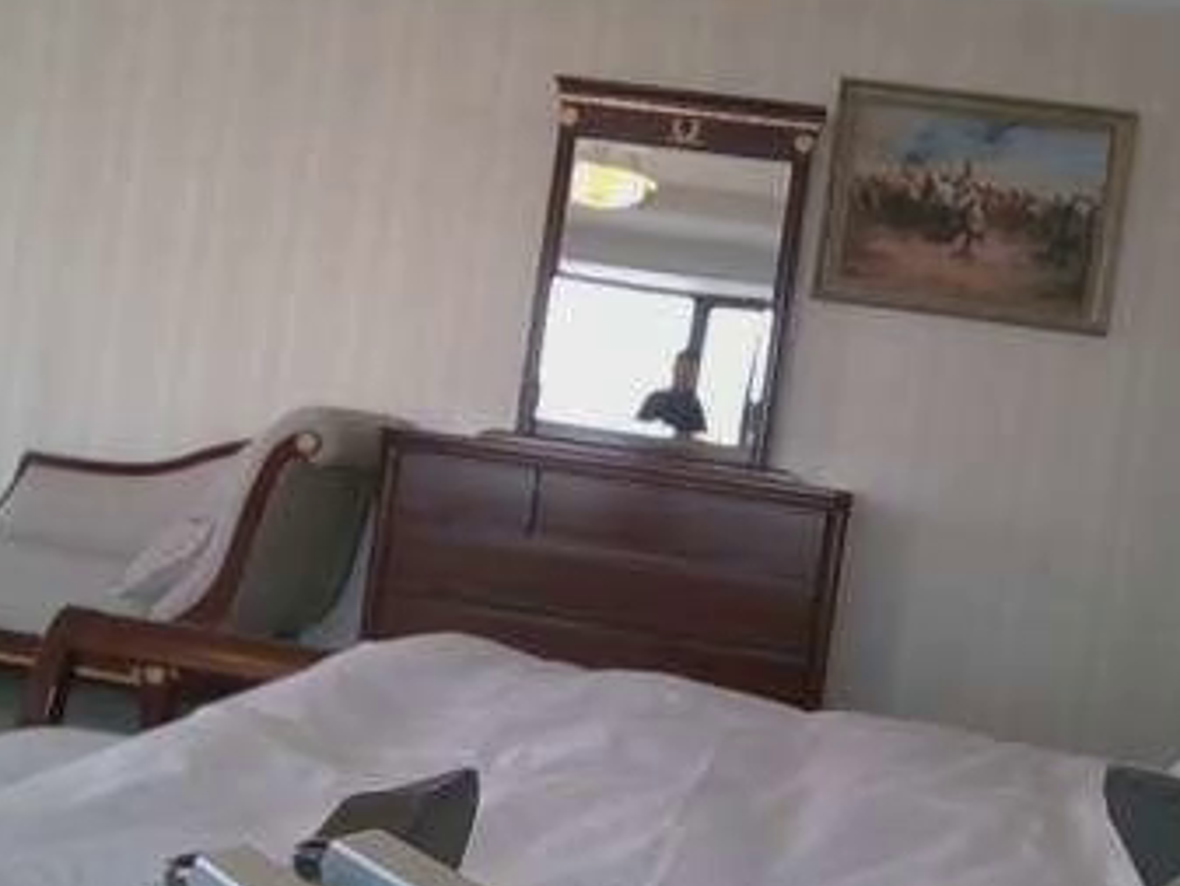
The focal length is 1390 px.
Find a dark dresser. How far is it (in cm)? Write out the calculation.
Position in the image: (547, 548)
Opposite edges: (377, 522), (836, 596)
Apparent size = √((836 - 377)² + (596 - 522)²) = 465 px
Actual size ≈ 112.7 cm
Distance = focal length × actual size / apparent size = 1390 × 112.7 / 465 = 336.9 cm
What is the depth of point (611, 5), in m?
3.76
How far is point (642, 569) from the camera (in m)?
3.31
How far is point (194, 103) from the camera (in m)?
3.84
